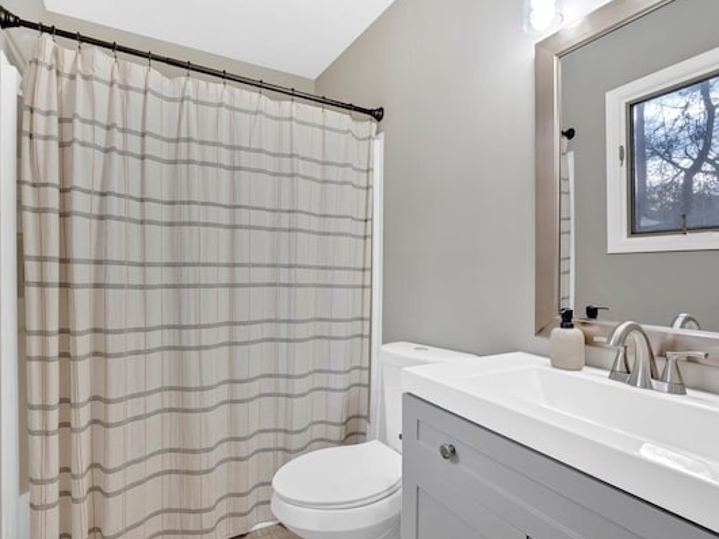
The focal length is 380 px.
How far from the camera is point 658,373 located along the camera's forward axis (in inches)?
40.6

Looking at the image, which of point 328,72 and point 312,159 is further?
point 328,72

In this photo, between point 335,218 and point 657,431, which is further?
point 335,218

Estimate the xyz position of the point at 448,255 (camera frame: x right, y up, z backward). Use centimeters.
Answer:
(38, 6, -167)

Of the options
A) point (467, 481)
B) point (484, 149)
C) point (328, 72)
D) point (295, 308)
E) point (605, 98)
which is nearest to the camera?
point (467, 481)

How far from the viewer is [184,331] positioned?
5.11 ft

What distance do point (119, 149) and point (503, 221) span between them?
4.88ft

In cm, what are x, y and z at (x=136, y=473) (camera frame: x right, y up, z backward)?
(-90, -82, -145)

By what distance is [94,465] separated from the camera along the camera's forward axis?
4.58ft

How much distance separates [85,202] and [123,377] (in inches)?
26.8

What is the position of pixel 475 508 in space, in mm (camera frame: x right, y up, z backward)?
(260, -542, -882)

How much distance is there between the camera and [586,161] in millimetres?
1236

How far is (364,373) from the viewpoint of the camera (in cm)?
210

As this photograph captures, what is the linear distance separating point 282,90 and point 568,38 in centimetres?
119

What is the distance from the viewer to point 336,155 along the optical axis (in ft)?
6.52

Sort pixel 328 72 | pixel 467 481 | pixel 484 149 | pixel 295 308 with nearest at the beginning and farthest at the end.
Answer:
pixel 467 481 < pixel 484 149 < pixel 295 308 < pixel 328 72

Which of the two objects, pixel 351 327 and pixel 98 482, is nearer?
pixel 98 482

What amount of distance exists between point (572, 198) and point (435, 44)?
0.98 m

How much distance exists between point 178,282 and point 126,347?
1.04 feet

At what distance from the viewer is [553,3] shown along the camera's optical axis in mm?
1295

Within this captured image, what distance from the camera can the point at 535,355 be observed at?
134cm

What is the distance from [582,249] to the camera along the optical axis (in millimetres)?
1244

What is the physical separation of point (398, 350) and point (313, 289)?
541 mm
